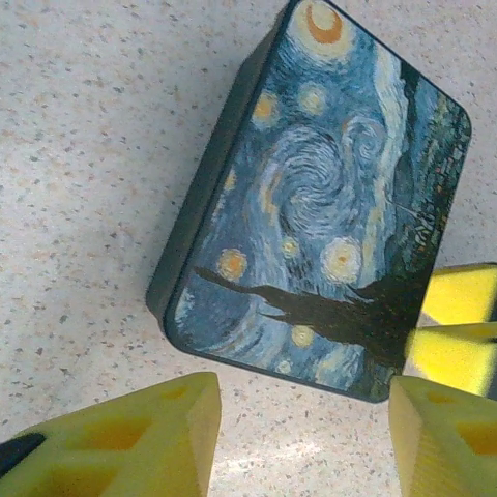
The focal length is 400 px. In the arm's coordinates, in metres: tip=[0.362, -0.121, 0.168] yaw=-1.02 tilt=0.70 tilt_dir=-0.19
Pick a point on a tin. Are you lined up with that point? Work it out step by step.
Tin: pixel (319, 197)
Where the gripper would land if lowered straight down: (206, 335)
Offset right in the picture ~ 0.052 m
Offset up in the picture ~ 0.060 m
Picture right, in the arm's axes = (cos(yaw), sin(yaw)) = (cos(-1.02), sin(-1.02)) = (0.523, -0.852)
Picture up, in the arm's axes = (-sin(yaw), cos(yaw)) = (0.852, 0.523)
Move = offset right * picture right + offset up * picture up = 0.052 * (0.523, -0.852) + 0.060 * (0.852, 0.523) = (0.078, -0.013) m
New position = tip + move = (0.362, -0.121) + (0.078, -0.013) = (0.440, -0.134) m
Distance to move = sqrt(0.078**2 + (-0.013)**2) = 0.079 m
Lined up (within 0.02 m)? 0.079 >= 0.02, so no
